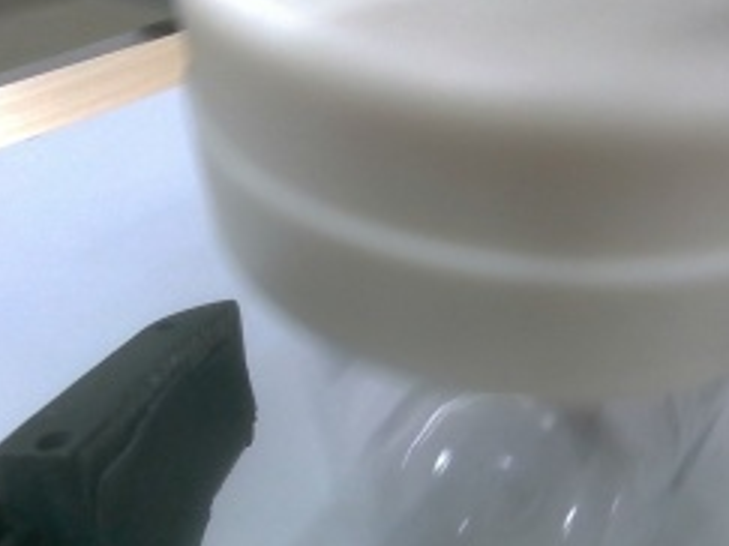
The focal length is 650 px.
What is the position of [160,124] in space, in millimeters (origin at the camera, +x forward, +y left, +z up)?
(277, 80, 59)

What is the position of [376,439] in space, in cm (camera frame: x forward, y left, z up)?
(15.9, -0.3, -4.0)

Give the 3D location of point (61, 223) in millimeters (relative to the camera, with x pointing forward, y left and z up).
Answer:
(231, 97, 16)

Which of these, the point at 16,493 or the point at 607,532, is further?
the point at 607,532

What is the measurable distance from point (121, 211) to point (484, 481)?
6.10 inches

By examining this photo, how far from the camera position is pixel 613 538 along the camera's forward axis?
134mm

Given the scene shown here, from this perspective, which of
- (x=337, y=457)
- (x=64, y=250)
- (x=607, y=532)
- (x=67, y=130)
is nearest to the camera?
(x=607, y=532)

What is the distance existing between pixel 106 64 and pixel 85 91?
0.095 feet

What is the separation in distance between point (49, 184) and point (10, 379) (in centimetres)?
9.1

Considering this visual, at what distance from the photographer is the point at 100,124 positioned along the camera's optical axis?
279 mm

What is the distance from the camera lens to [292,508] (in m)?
0.148

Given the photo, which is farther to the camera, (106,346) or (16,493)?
(106,346)

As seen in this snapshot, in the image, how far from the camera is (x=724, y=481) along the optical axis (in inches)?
5.55

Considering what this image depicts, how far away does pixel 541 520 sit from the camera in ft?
0.457

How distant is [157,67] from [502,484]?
0.307 metres

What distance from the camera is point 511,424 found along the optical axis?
15.8cm

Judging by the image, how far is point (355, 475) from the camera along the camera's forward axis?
0.500 feet

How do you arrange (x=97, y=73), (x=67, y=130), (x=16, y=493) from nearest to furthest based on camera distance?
(x=16, y=493), (x=67, y=130), (x=97, y=73)

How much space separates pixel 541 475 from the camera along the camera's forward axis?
5.80 inches

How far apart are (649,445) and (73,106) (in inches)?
12.10

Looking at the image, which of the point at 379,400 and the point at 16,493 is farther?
the point at 379,400

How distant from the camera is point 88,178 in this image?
0.822 ft

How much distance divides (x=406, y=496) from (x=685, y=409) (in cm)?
7.5
